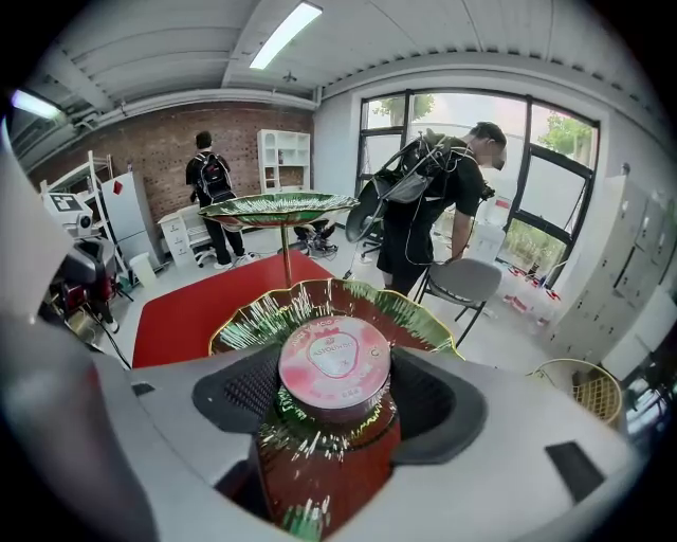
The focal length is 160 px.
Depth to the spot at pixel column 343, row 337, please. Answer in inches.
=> 3.5 in
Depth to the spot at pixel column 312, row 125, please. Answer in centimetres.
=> 288.4 cm
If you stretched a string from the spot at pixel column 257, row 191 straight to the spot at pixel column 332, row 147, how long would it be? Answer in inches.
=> 68.8 in
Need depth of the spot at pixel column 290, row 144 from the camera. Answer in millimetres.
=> 2616 mm
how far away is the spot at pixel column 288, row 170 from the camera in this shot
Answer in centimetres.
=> 305.3 cm
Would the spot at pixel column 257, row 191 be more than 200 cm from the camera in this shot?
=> yep
